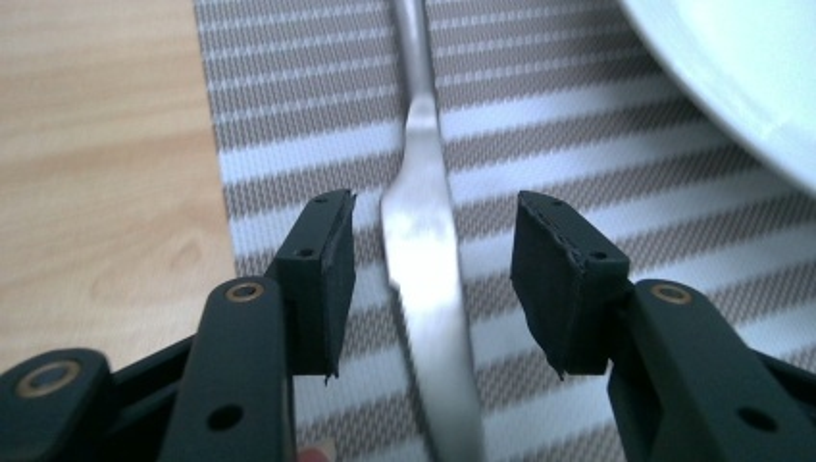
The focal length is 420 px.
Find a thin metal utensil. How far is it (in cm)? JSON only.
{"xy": [418, 210], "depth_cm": 12.3}
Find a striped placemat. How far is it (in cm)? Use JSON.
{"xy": [570, 122], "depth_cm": 14.4}
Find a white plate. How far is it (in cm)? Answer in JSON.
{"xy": [732, 47], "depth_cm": 15.7}
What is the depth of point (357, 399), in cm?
10.3
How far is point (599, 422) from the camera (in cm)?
10.8
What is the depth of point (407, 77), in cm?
14.1
